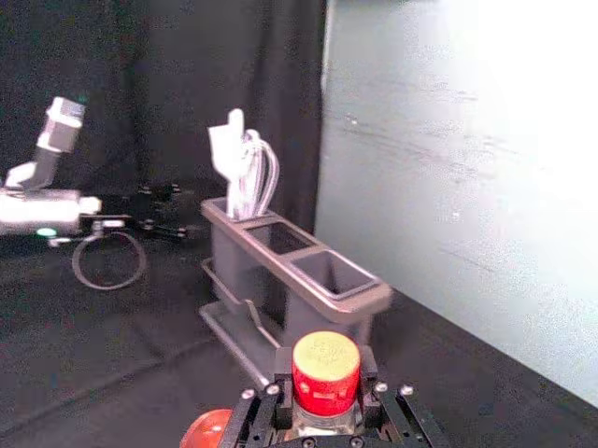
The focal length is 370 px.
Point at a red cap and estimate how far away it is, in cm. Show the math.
Position in the image: (325, 372)
Opposite edges: (326, 331), (326, 417)
Apparent size = 417 - 331 = 86 px
Physical size: about 3.1 cm
Distance = focal length * physical size / apparent size = 370 * 3.1 / 86 = 13.3 cm
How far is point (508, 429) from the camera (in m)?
0.37
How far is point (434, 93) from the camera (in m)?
0.77
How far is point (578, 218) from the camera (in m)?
0.62
